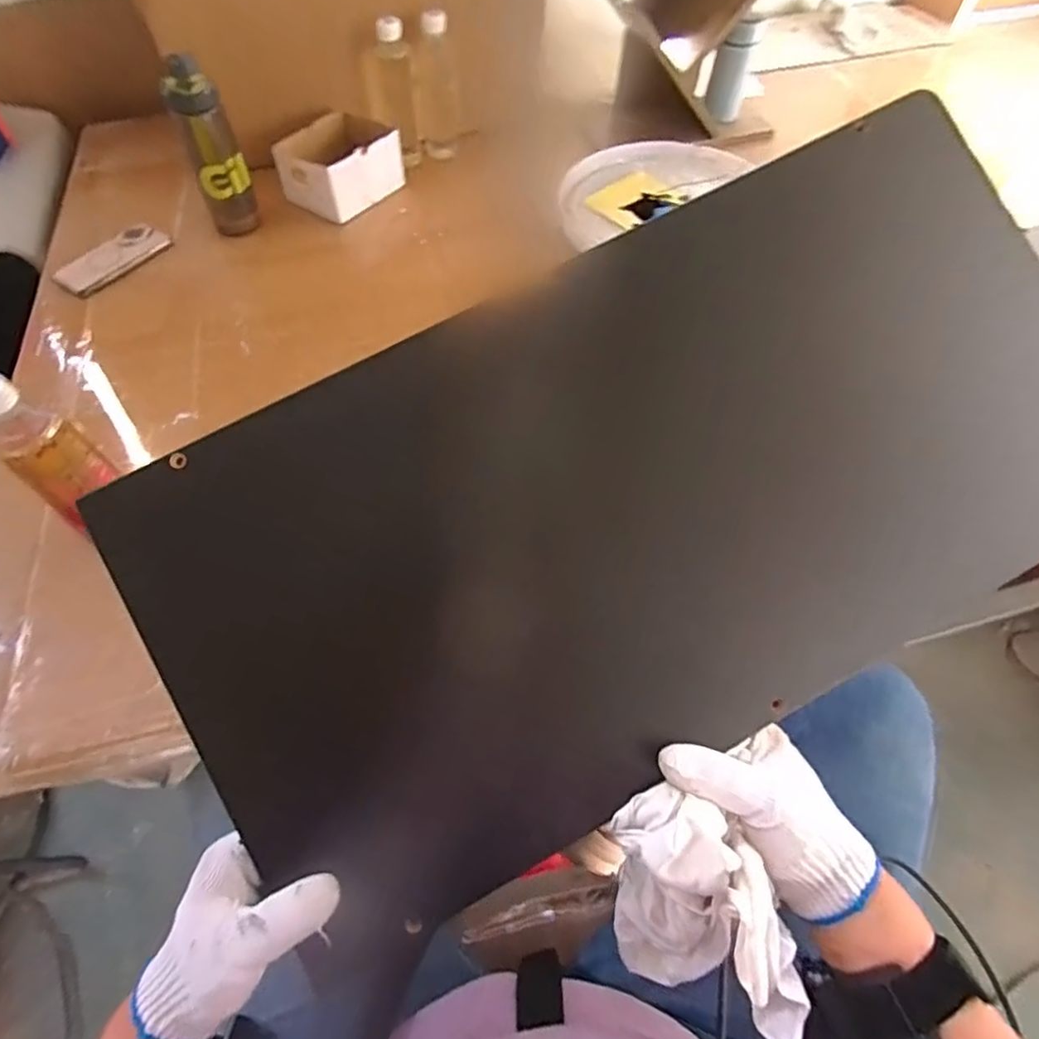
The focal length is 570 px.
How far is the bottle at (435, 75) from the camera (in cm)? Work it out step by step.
Edge pixels: (431, 9), (444, 159)
True size ~ 24.3 cm
Size in pixels = sqrt((444 - 431)**2 + (159 - 9)**2) = 151 px
Distance = focal length * true size / size in pixels = 570 * 24.3 / 151 = 91.7 cm
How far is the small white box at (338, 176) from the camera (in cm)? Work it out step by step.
Edge pixels: (285, 196), (397, 131)
True size ~ 20.3 cm
Size in pixels = sqrt((397 - 285)**2 + (196 - 131)**2) = 129 px
Distance = focal length * true size / size in pixels = 570 * 20.3 / 129 = 89.7 cm
